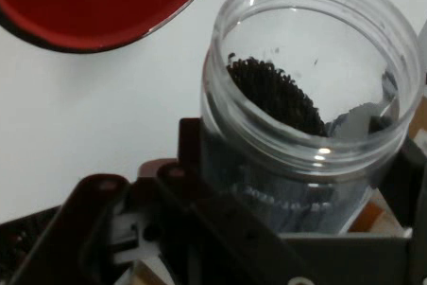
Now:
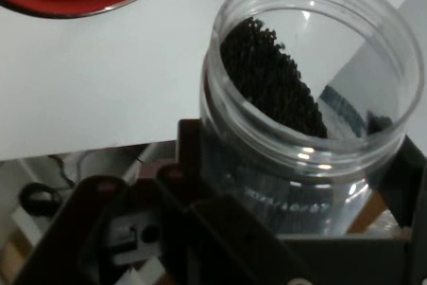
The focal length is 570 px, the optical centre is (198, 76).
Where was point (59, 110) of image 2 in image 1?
[136, 137]
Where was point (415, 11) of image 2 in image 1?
out of view
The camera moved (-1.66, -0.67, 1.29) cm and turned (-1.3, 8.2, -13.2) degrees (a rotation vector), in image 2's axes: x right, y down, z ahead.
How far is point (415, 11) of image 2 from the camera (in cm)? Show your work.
In image 1: out of view, so can't triangulate
Depth ≈ 108.2 cm
